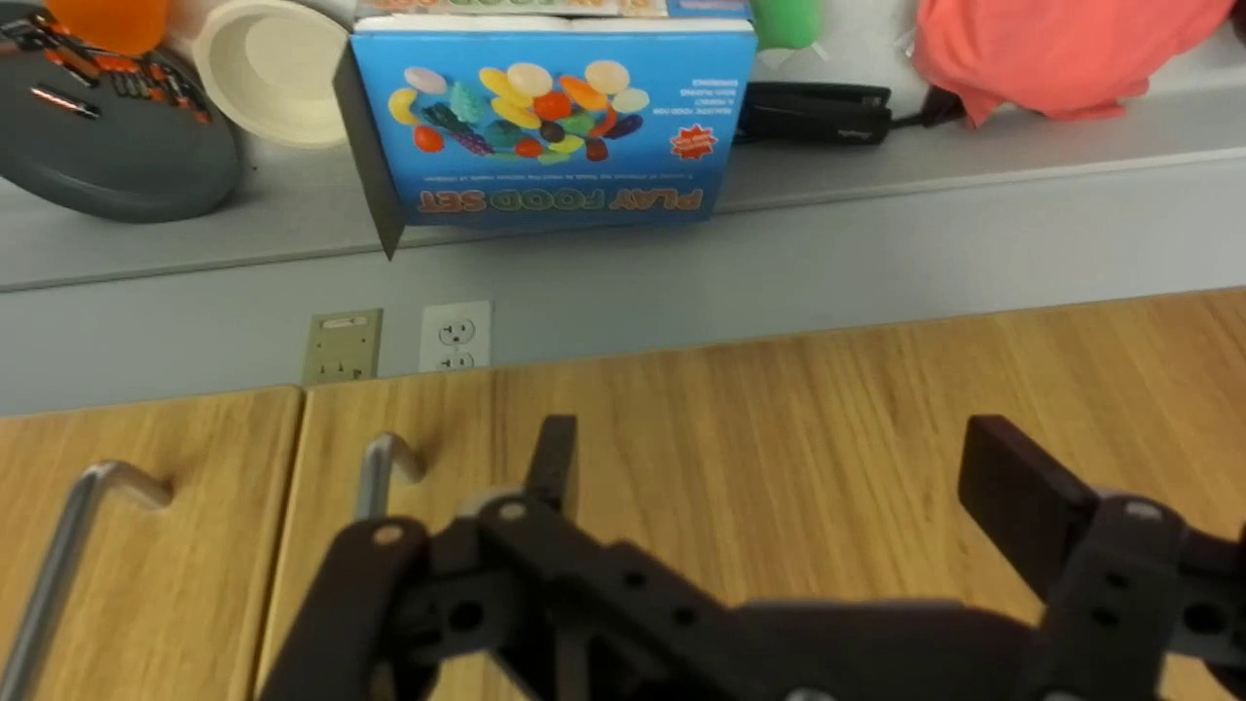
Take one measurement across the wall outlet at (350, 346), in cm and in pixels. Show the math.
Real span ≈ 6.9 cm
Opposite edges: (306, 351), (379, 343)
Span in the image = √((379 - 306)² + (351 - 343)²) = 73 px
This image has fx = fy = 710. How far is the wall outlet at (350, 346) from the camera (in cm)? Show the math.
Depth = focal length · real span / span in the image = 710 · 6.9 / 73 = 67.1 cm
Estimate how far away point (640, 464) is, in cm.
21.2
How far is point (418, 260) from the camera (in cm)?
72.6
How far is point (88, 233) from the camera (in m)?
0.762
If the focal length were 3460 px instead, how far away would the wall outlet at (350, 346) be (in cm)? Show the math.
Depth = focal length · real span / span in the image = 3460 · 6.9 / 73 = 327.0 cm
